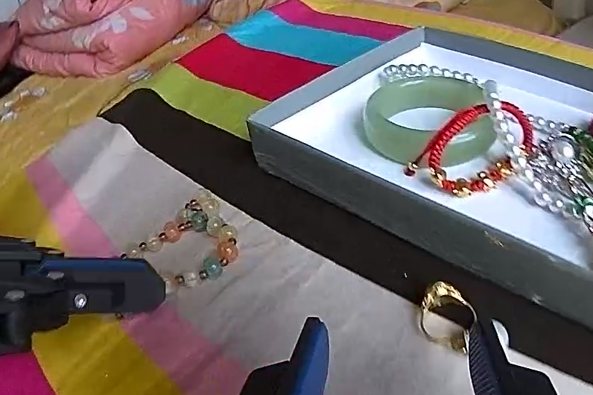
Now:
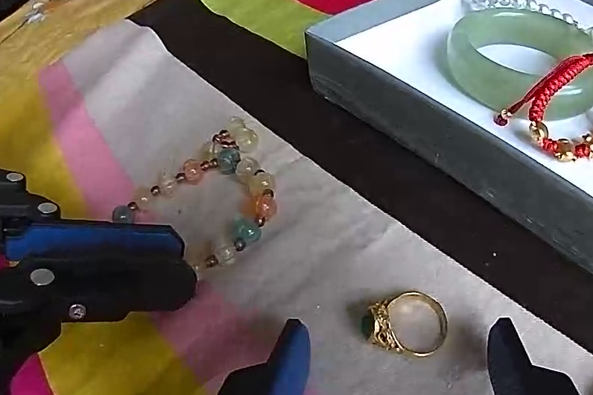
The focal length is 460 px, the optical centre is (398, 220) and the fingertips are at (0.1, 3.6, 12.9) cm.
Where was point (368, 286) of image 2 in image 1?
[308, 309]
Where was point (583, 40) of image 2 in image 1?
[478, 94]
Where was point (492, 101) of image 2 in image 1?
[401, 157]
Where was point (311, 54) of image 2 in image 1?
[253, 137]
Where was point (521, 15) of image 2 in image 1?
[424, 81]
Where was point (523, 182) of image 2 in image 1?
[425, 218]
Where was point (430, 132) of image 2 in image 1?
[349, 189]
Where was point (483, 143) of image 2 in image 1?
[391, 192]
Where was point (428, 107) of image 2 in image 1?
[346, 170]
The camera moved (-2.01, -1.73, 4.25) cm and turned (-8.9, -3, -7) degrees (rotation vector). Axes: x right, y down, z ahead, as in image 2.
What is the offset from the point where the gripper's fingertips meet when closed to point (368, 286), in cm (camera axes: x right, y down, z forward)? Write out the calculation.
Same point in image 1: (308, 309)
Lens distortion: small
Corrected for the turn = (308, 309) rotated by (8.9, 3, 7) degrees = (328, 226)
Disparity in y = 226 - 286 = -60 px
Pixels from centre = 226 - 220 = 6 px
Depth = (focal length * move down - pixels from centre * move ahead) / disparity = (460 * (-1.73) - 6 * 4.25) / (-60) = (-795.8 - 25.5) / (-60) = -821.3 / (-60) = 13.7 cm
Right of the camera = (x - centre x) * depth / focal length = (368 - 398) * 13.7 / 460 = -0.9 cm
Down from the camera = (y - centre y) * depth / focal length = (286 - 220) * 13.7 / 460 = 2.0 cm
From the fingertips = (right, down, depth) - fingertips = (-0.9, 2.0, 13.7) - (0.1, 3.6, 12.9) = (-1.0, -1.6, 0.8) cm
Between the fingers? maybe
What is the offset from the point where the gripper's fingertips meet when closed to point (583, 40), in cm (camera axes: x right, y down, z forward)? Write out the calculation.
Same point in image 1: (478, 94)
Lens distortion: too large to triangulate
Estimated depth: about 20.4 cm
Right of the camera: about 9.2 cm
Down from the camera: about -9.0 cm
From the fingertips = (right, down, depth) - fingertips = (9.2, -9.0, 20.4) - (0.1, 3.6, 12.9) = (9.1, -12.6, 7.5) cm
Between the fingers? no
